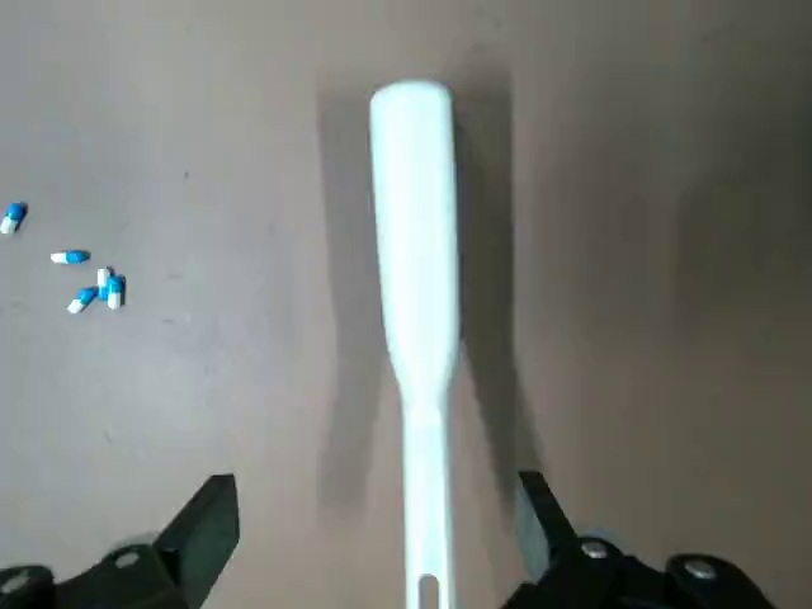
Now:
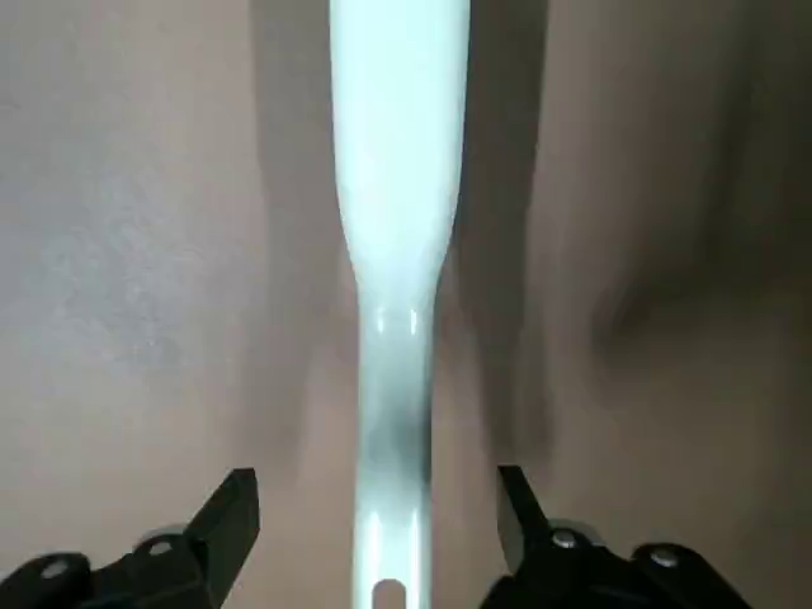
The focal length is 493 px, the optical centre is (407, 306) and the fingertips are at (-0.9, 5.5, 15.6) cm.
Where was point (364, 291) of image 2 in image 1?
[405, 399]
